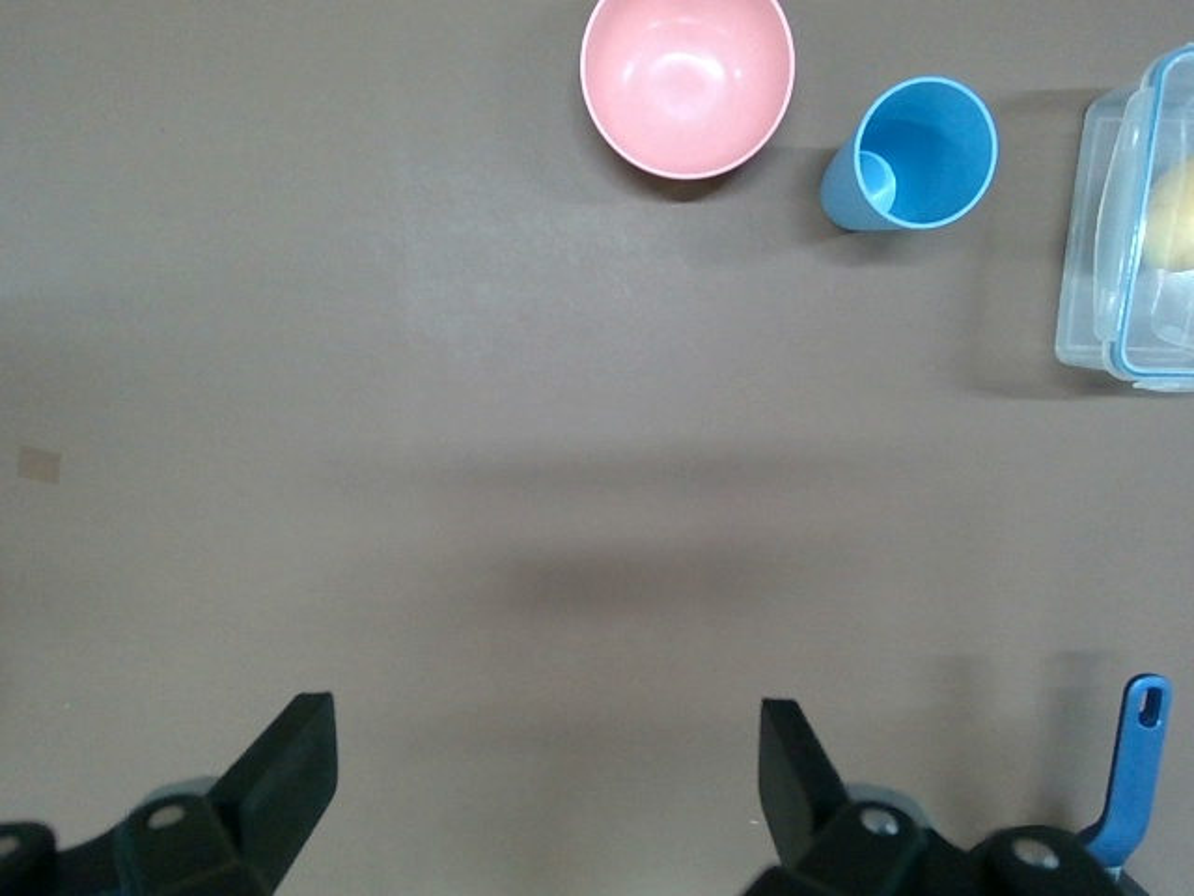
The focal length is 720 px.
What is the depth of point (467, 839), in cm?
59.0
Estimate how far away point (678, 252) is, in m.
0.520
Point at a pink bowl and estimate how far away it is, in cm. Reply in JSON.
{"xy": [685, 79], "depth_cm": 49.0}
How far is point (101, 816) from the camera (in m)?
0.580
